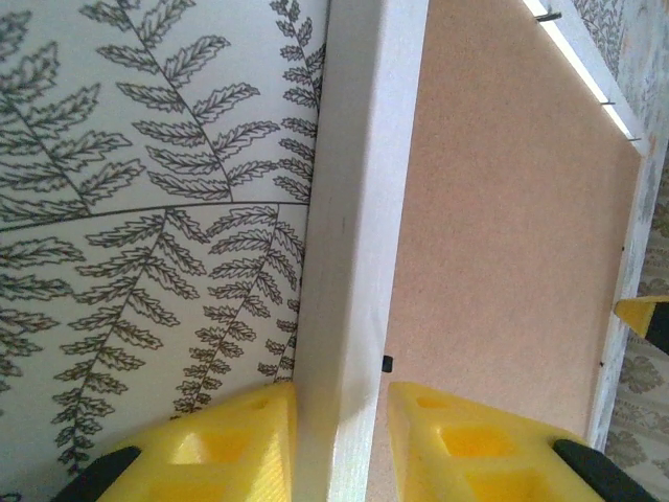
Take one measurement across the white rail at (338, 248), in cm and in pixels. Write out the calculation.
True size ≈ 2.1 cm
Edges: (306, 244), (395, 255)
Apparent size = √((395 − 306)² + (255 − 244)²) = 90 px
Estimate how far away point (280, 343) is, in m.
0.094
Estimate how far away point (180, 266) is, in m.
0.073
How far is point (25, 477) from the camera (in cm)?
6.0
